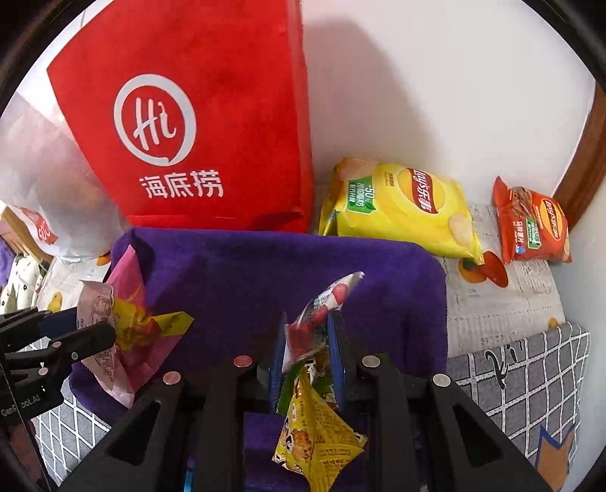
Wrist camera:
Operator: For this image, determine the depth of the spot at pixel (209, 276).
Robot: 8.7 inches
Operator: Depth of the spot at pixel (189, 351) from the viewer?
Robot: 7.0 inches
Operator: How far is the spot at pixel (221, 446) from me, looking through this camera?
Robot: 1.6 inches
